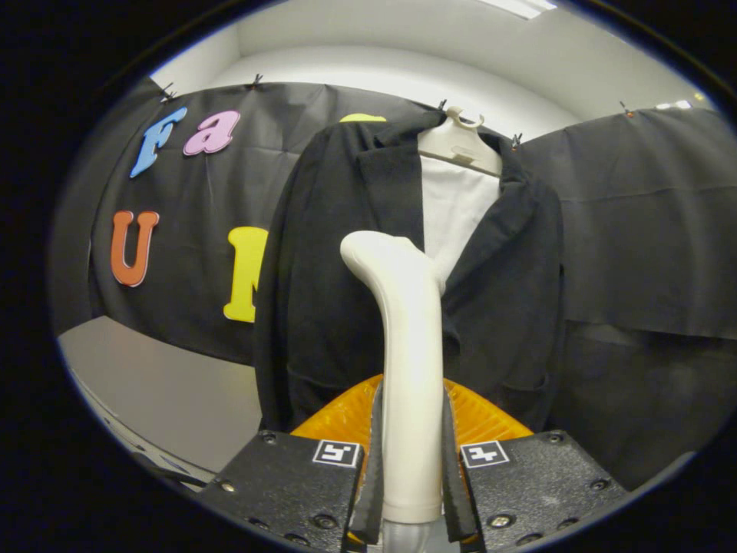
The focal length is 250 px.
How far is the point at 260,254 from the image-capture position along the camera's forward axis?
2.296 feet

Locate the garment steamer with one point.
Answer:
[411,346]

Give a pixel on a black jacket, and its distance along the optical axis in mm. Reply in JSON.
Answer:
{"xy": [327, 292], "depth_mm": 238}

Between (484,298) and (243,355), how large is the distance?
0.764 metres

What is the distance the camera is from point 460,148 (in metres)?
0.287

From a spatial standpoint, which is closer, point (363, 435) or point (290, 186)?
point (363, 435)

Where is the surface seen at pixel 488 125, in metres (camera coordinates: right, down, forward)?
(0.504, -0.816, 0.833)

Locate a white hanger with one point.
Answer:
[461, 142]

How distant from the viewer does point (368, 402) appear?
106mm

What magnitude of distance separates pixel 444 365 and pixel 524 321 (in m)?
0.123

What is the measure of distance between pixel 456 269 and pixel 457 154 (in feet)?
0.620

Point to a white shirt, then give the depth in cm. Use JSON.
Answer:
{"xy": [457, 207], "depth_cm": 26.6}

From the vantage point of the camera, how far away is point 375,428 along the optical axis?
8.4cm

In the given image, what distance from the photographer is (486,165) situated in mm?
288

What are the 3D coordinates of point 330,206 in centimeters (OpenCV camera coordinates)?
(-4.2, -8.4, 25.1)

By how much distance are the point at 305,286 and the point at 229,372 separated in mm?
350

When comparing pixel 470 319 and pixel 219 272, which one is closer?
pixel 470 319

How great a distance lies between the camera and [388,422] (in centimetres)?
9.1

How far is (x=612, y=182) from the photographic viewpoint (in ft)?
1.164

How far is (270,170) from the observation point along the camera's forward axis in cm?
69.4

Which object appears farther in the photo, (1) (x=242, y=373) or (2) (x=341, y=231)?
(1) (x=242, y=373)
